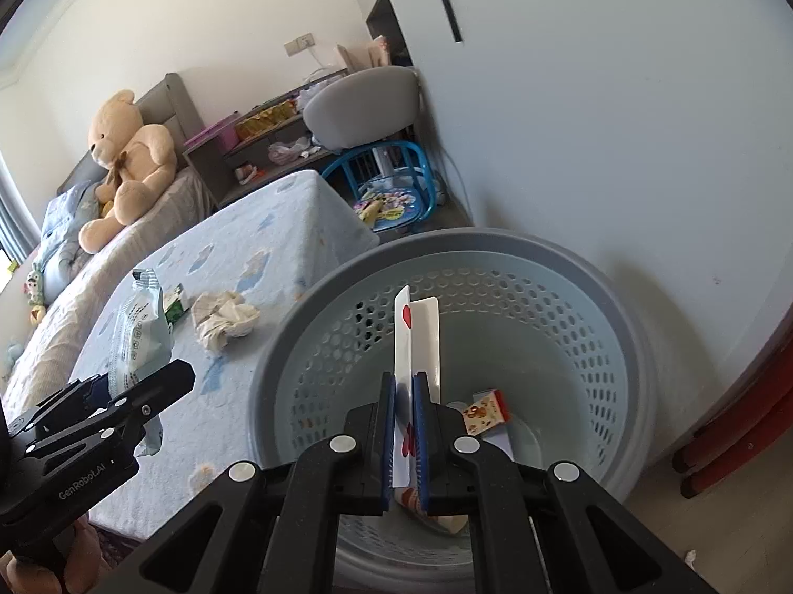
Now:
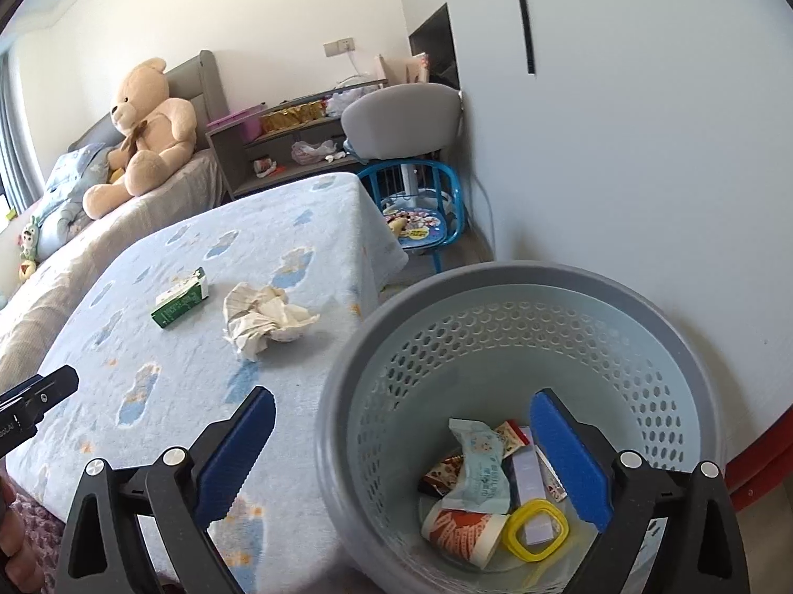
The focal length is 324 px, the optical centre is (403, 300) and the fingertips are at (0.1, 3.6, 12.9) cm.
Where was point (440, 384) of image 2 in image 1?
[385, 357]
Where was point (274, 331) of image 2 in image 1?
[228, 328]
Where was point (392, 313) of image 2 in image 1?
[313, 298]
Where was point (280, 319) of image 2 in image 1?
[234, 318]
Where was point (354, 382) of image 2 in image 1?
[282, 362]
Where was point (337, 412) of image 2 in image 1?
[261, 388]
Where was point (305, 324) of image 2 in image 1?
[252, 318]
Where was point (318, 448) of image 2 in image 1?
[248, 418]
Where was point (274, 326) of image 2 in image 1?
[228, 325]
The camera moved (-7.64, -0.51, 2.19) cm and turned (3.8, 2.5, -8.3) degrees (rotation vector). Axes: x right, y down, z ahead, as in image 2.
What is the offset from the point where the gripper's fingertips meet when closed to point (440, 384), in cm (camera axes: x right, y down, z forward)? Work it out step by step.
Same point in image 1: (385, 357)
Lens distortion: small
Corrected for the turn = (385, 357) rotated by (-3.8, -2.5, 8.3) degrees = (361, 375)
Parallax in x = 361 − 440 = -79 px
Pixels from centre = 361 − 403 = -42 px
Depth = (focal length × move right − pixels from centre × move ahead) / parallax = (324 × (-7.64) − (-42) × 2.19) / (-79) = (-2475.36 − (-91.98)) / (-79) = -2383.38 / (-79) = 30.2 cm
Right of the camera = (x − centre x) × depth / focal length = (440 − 403) × 30.2 / 324 = 3.4 cm
Down from the camera = (y − centre y) × depth / focal length = (384 − 300) × 30.2 / 324 = 7.8 cm
From the fingertips = (right, down, depth) − fingertips = (3.4, 7.8, 30.2) − (0.1, 3.6, 12.9) = (3.3, 4.2, 17.3) cm
Between the fingers? no
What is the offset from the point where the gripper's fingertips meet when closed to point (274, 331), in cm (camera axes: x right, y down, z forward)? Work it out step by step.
Same point in image 1: (228, 328)
Lens distortion: too large to triangulate
Depth by eye ≈ 23.5 cm
Right of the camera ≈ -9.9 cm
Down from the camera ≈ 2.4 cm
From the fingertips = (right, down, depth) − fingertips = (-9.9, 2.4, 23.5) − (0.1, 3.6, 12.9) = (-10.0, -1.2, 10.6) cm
Between the fingers? no
